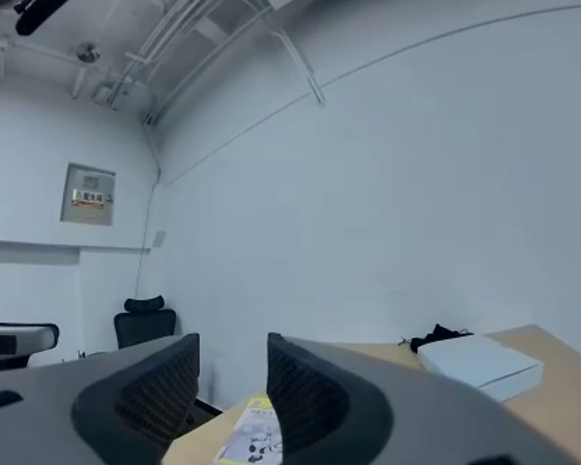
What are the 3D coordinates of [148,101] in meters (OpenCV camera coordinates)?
(-1.423, -1.436, 1.679)

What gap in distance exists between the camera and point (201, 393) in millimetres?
1364

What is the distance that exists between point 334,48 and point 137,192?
2.024 m

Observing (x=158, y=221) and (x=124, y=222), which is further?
(x=158, y=221)

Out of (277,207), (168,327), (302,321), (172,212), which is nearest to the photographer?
(302,321)

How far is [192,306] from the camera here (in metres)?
1.493

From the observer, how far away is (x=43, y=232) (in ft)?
2.889

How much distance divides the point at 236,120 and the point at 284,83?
17.30 inches

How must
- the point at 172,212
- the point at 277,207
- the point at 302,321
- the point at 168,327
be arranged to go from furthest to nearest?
the point at 172,212 → the point at 168,327 → the point at 277,207 → the point at 302,321

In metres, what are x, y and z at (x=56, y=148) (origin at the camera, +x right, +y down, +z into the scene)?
(-1.902, -0.741, 1.002)

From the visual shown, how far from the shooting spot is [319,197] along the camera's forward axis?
3.645 feet

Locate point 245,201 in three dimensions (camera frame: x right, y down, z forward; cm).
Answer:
(-28.8, -20.0, 133.4)

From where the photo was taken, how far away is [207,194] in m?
1.520

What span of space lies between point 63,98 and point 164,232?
172.7 centimetres

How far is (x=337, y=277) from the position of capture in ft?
3.392

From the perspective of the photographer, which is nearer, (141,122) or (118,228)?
(118,228)

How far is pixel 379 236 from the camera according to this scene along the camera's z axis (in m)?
0.965

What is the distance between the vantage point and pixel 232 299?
4.297 feet

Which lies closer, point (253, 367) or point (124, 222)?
point (253, 367)

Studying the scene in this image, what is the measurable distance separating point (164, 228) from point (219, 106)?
4.055 ft

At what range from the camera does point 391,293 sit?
0.915 m

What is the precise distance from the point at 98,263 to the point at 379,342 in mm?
2025

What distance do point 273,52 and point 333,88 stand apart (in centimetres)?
67.6
